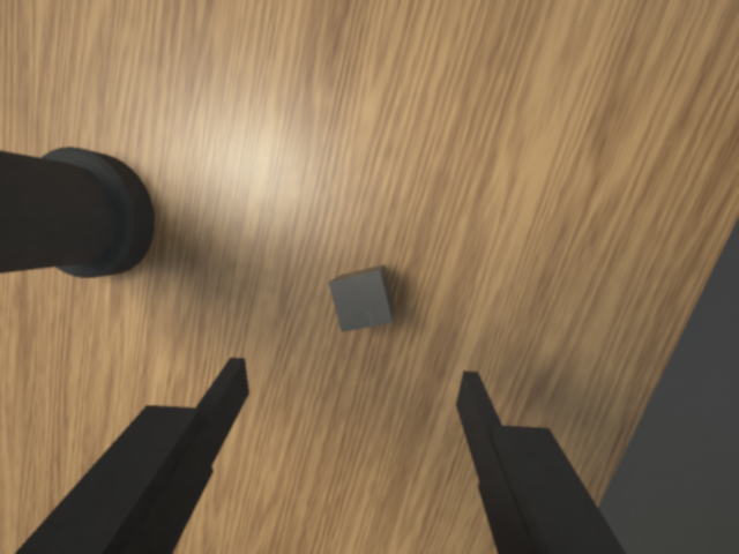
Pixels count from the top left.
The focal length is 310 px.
Pixel (714, 401) has a depth from the camera of 40.7 in.
The block at (363, 298) has a depth from the camera of 7.0 in.
Given pixel (355, 471) and pixel (371, 164), the farther one from the lens is pixel (355, 471).
Along the camera's viewing axis, pixel (50, 140) is 9.0 in out.
From the lens, pixel (80, 140) is about 8.8 in away.
The image puts pixel (692, 476) at a depth of 42.6 in.
In this image, the depth of pixel (462, 248) is roughly 7.8 in.
